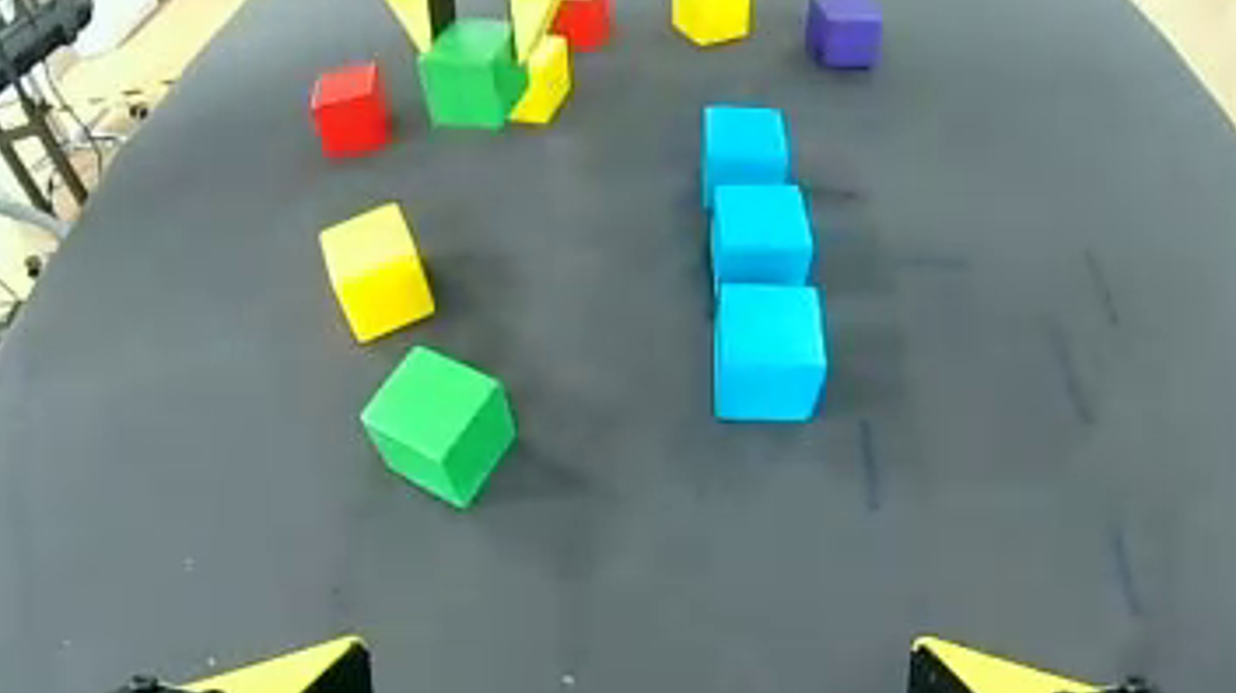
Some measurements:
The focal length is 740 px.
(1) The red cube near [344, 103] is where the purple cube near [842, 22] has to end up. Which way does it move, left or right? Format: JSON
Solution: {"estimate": "left"}
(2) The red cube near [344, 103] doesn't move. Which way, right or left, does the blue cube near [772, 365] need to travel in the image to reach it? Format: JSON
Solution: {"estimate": "left"}
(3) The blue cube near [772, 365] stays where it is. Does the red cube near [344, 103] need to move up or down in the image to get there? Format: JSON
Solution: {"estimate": "down"}
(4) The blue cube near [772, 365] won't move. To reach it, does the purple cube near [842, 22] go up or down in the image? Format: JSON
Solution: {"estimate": "down"}
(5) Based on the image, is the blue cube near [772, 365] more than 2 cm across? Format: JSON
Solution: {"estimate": true}
